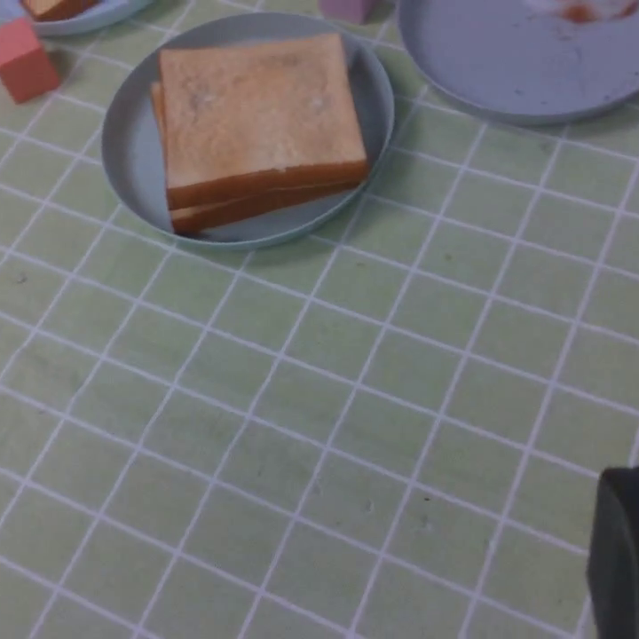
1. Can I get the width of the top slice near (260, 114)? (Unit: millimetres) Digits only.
111
